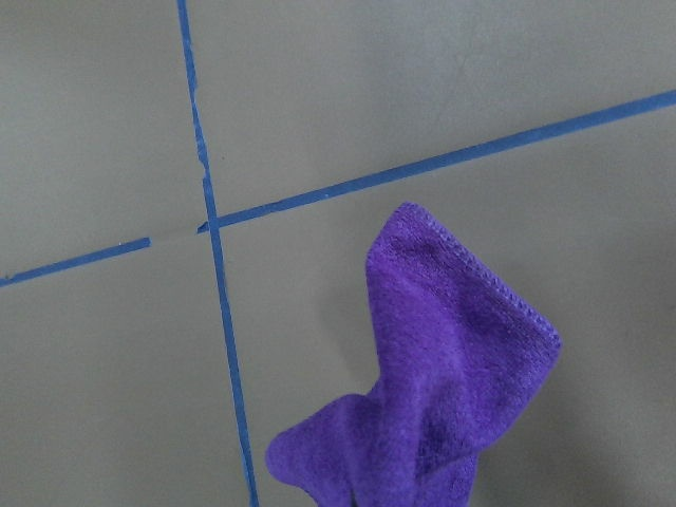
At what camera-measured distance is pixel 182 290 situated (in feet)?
1.48

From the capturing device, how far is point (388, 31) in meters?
0.40

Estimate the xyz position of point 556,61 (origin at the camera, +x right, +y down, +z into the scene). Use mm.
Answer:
(159, -140, 358)

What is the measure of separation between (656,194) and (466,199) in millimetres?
126

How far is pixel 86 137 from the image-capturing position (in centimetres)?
50.2

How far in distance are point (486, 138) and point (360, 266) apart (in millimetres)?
138

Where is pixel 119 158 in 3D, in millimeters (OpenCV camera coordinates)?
(-218, -92, 485)

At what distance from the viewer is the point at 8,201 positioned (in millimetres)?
534

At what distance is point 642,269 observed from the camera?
0.33 metres

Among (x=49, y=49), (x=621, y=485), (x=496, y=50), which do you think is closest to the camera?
(x=621, y=485)

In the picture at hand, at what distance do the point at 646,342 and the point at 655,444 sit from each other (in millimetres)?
67

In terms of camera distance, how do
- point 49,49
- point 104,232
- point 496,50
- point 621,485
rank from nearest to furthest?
1. point 621,485
2. point 496,50
3. point 104,232
4. point 49,49

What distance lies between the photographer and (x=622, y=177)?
33.9cm

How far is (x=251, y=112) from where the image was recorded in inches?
17.28

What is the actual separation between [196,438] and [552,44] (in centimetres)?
43.6

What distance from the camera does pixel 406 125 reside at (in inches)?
15.43

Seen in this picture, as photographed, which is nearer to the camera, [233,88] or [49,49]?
[233,88]

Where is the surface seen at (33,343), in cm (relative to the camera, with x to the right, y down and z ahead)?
(-32.0, 9.6, 51.0)

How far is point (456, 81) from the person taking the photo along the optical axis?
1.250ft

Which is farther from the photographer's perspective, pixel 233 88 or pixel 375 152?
pixel 233 88

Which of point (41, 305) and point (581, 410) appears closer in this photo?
point (581, 410)

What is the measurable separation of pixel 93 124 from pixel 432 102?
34.5cm

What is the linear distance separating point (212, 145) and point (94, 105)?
15.3 cm
